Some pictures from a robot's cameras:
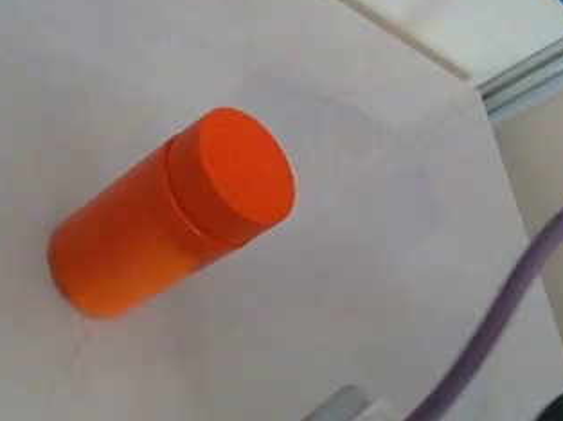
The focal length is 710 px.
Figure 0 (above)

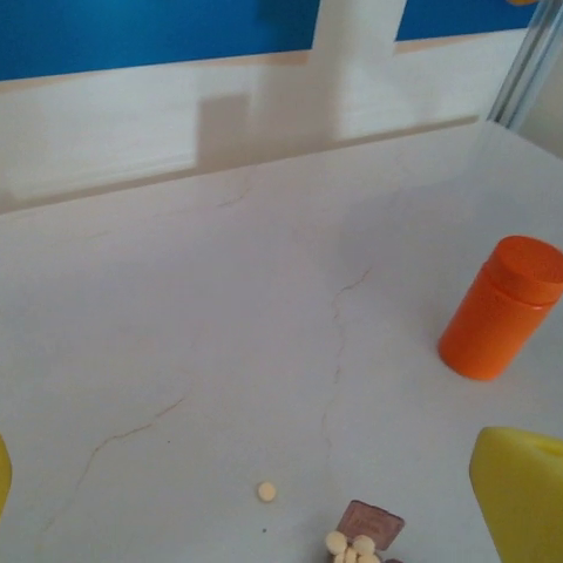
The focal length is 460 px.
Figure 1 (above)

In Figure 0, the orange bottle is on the left.
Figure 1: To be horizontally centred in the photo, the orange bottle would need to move left.
